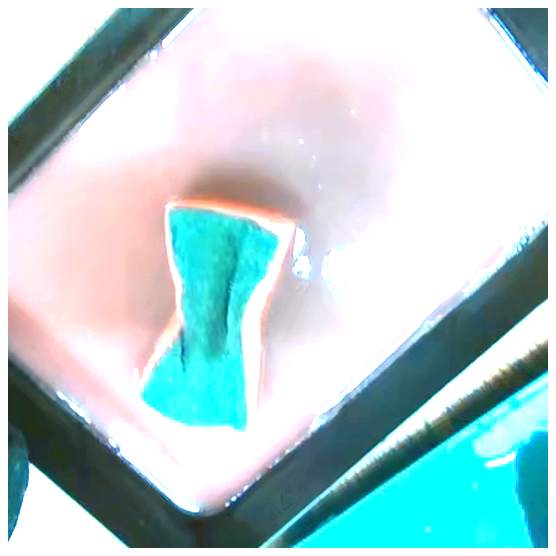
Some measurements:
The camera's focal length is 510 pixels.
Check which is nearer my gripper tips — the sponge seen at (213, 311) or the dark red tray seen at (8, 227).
The sponge
